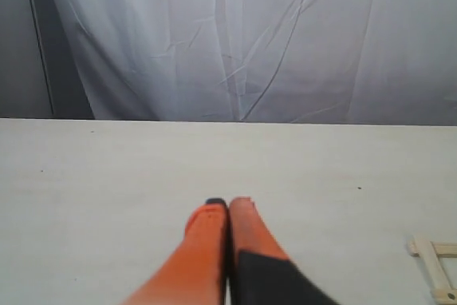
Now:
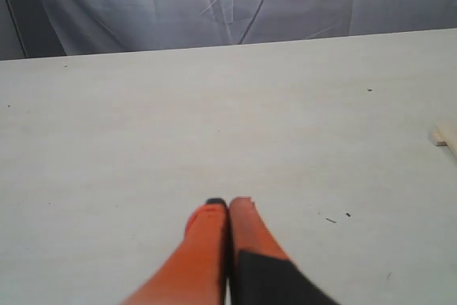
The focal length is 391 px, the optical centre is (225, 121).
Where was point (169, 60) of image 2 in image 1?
[185, 134]
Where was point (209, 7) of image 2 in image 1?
[224, 80]
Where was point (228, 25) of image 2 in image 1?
[239, 96]
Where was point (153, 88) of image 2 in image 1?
[169, 165]
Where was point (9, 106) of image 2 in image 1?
[43, 173]
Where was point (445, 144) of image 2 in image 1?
[418, 255]
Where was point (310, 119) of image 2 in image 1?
[305, 214]
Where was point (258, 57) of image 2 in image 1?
[264, 140]
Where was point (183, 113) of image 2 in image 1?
[194, 196]
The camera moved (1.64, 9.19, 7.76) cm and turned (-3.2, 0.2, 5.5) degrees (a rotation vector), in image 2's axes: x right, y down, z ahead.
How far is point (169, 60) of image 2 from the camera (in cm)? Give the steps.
Match in image 1: (185, 134)
Lens distortion: small
Corrected for the turn = (185, 134) rotated by (3.2, -0.2, -5.5) degrees = (184, 116)
Shift in y = 116 - 60 = 56 px
Pixels from centre = 116 - 121 = -5 px
Depth = (focal length * move down - pixels from centre * move ahead) / shift = (391 * 9.19 - (-5) * 7.76) / 56 = (3593.29 - (-38.8)) / 56 = 3632.09 / 56 = 64.9 cm
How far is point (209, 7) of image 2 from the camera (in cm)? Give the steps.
Match in image 1: (224, 80)
Lens distortion: small
Corrected for the turn = (224, 80) rotated by (3.2, -0.2, -5.5) degrees = (218, 58)
Shift in y = 58 - 7 = 51 px
Pixels from centre = 58 - 121 = -63 px
Depth = (focal length * move down - pixels from centre * move ahead) / shift = (391 * 9.19 - (-63) * 7.76) / 51 = (3593.29 - (-488.88)) / 51 = 4082.17 / 51 = 80.0 cm
